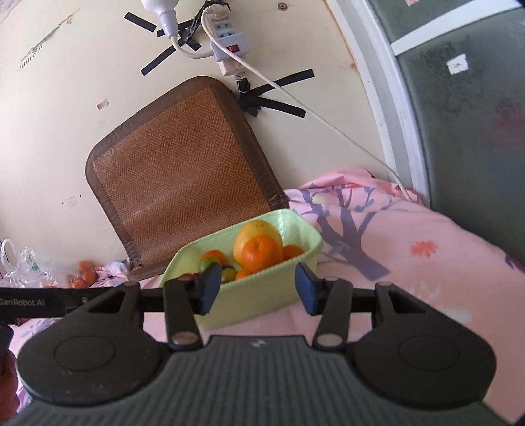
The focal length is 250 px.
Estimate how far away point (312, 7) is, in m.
0.400
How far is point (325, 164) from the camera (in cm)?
49.8
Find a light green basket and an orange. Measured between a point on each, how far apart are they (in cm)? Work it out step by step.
Light green basket: pixel (256, 295), depth ≈ 20.8 cm
Orange: pixel (261, 252), depth ≈ 23.7 cm
Offset across the image ≈ 3.5 cm
Depth offset = 23.7 - 20.8 = 2.9 cm
Straight-line distance = sqrt(offset across the image^2 + depth offset^2) = sqrt(3.5^2 + 2.9^2) = 4.5 cm
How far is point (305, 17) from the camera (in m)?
0.409
